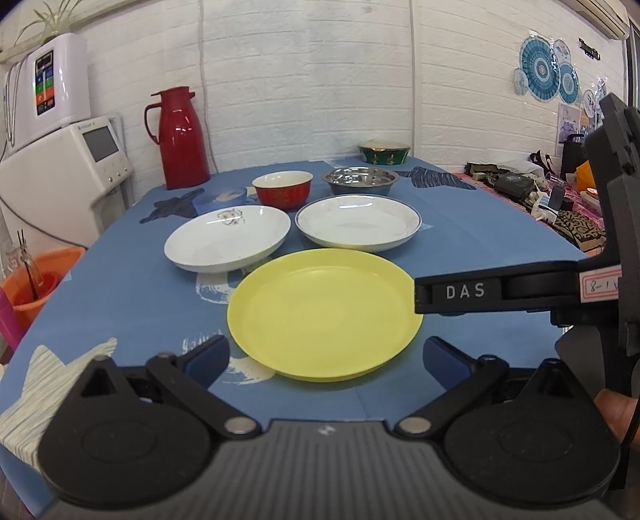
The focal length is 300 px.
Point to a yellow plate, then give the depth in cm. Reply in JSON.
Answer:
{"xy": [324, 314], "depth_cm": 28.5}

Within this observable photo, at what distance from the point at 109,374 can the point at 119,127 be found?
3.229 ft

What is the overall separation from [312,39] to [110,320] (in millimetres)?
894

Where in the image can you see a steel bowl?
[360, 180]

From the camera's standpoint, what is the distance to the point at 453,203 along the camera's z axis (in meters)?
0.541

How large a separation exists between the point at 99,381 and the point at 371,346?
0.689 ft

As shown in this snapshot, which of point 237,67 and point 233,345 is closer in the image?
point 233,345

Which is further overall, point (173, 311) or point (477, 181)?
point (477, 181)

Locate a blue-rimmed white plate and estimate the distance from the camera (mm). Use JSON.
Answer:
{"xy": [358, 222], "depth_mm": 456}

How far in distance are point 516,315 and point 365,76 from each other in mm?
855

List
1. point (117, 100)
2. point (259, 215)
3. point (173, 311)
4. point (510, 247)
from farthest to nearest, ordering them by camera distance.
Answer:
point (117, 100), point (259, 215), point (510, 247), point (173, 311)

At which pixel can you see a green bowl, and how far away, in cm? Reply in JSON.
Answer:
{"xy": [383, 153], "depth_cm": 79.7}

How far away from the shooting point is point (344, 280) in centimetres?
32.9

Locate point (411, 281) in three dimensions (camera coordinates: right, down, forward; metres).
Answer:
(0.082, 0.015, 0.296)

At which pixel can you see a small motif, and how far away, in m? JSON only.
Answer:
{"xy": [231, 217], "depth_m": 0.461}

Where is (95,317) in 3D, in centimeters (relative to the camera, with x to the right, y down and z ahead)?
(-29.3, 6.3, 28.3)

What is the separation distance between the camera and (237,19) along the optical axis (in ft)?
2.062

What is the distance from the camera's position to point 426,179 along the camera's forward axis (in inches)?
26.79

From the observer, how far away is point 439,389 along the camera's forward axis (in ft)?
0.673

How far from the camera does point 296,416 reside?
0.635ft

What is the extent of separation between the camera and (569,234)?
60.3cm

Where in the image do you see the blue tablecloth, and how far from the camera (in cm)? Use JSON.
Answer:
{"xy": [480, 236], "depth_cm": 41.8}

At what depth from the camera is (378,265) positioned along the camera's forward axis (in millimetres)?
331
